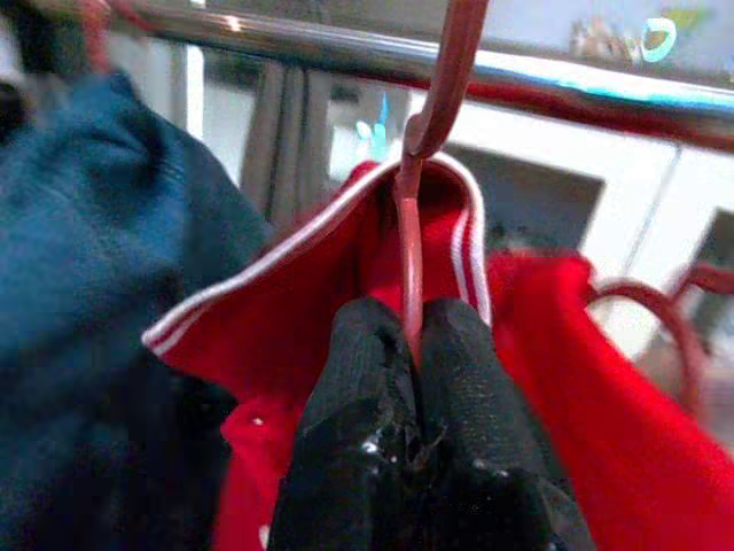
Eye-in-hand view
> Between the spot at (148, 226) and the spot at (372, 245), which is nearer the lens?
the spot at (372, 245)
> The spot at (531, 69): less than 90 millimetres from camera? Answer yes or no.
no
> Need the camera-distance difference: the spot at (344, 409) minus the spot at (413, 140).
roughly -25 millimetres
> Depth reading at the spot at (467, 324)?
roughly 80 millimetres
